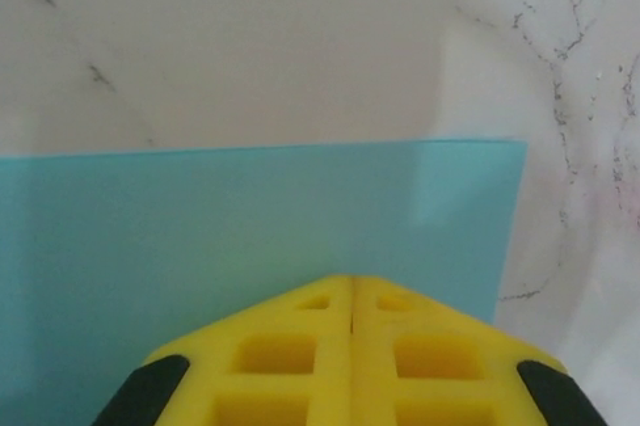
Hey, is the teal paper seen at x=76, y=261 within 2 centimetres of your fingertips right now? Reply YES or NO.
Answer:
NO
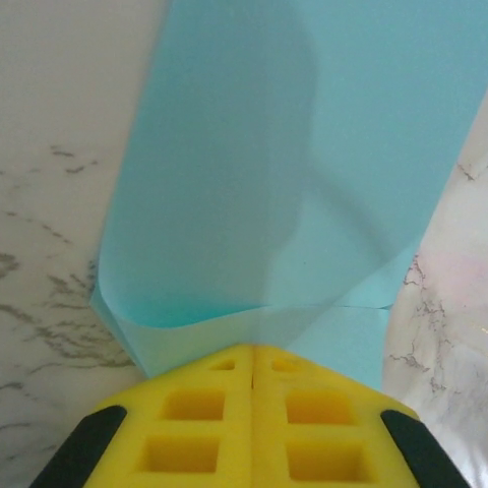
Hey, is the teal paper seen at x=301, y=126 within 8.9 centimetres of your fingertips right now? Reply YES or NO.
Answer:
YES
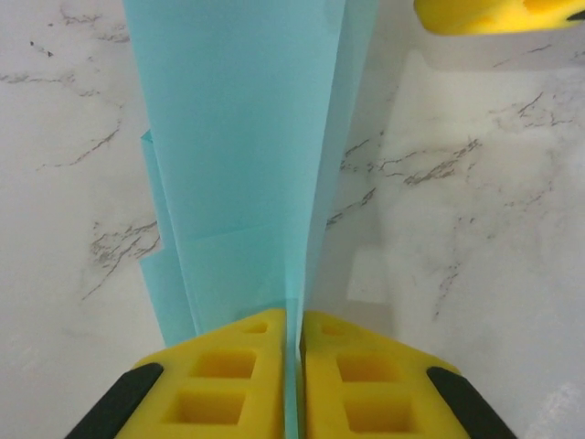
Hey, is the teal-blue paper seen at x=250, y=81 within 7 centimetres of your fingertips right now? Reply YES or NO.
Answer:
NO
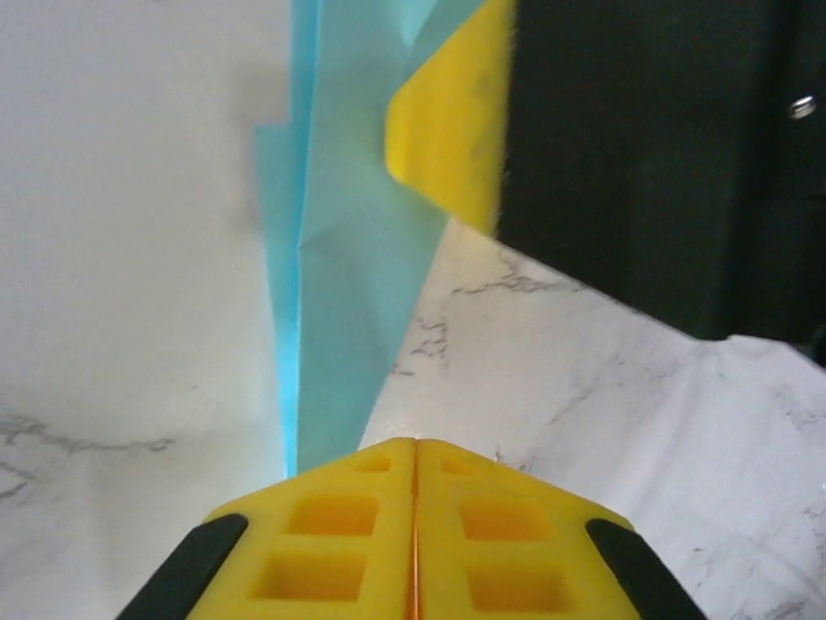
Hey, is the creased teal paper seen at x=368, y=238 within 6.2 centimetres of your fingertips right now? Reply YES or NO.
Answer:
YES
